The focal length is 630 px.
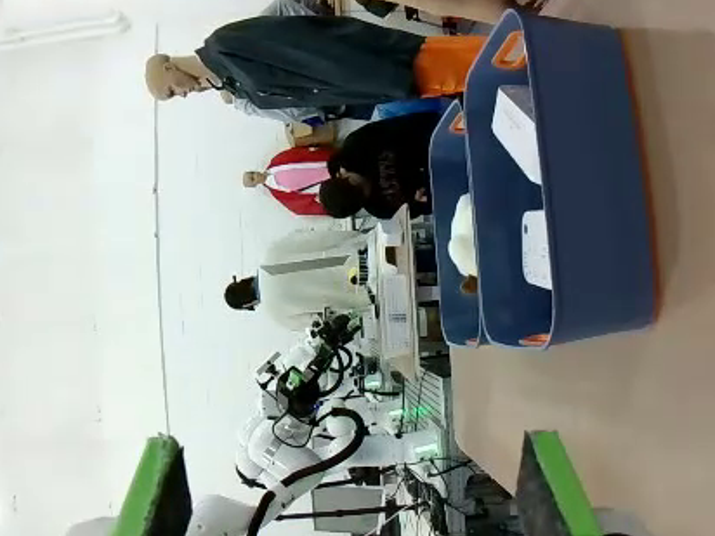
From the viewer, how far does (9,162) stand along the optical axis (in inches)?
192.25

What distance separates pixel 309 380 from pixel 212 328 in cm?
409.0

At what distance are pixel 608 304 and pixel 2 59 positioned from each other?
235.23 inches

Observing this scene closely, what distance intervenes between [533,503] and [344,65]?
1.927 metres

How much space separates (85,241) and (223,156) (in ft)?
4.637

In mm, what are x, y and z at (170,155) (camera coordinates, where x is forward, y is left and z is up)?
(5291, 1631, 996)

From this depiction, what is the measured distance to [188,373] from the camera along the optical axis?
516.9cm

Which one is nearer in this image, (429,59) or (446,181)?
(446,181)

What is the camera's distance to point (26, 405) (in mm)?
4760

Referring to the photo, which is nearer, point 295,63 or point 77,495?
point 295,63

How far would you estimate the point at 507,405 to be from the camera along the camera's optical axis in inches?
34.19

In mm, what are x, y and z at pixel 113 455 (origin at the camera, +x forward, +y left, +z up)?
(4910, 2068, -1597)

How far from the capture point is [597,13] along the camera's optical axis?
1.673ft

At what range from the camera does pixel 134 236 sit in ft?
16.867

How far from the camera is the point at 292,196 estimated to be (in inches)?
201.73

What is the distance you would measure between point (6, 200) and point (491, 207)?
5319 millimetres

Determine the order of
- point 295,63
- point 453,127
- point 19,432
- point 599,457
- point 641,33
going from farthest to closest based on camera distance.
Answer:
point 19,432, point 295,63, point 453,127, point 599,457, point 641,33

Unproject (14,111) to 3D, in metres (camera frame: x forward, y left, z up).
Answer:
(4.918, 3.048, 1.412)

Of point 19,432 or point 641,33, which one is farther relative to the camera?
point 19,432

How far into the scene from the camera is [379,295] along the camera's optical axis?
2396 millimetres

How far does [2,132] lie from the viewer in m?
4.879

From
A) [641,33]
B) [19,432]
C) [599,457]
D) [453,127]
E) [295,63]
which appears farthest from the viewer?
[19,432]

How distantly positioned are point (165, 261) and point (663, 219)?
512.3cm
